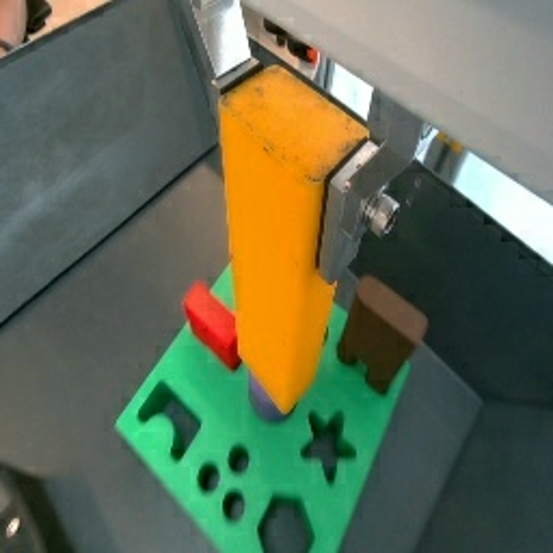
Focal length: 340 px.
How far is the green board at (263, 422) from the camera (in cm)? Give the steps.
Physical size ≈ 23.9 cm
Opposite edges: (151, 378), (370, 464)
Size in the image = √((370 − 151)² + (464 − 378)²) = 235 px
Distance = focal length × physical size ÷ size in the image = 340 × 23.9 ÷ 235 = 34.6 cm
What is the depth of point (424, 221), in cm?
39.3
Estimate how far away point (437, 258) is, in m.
0.396
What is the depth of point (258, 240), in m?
0.161
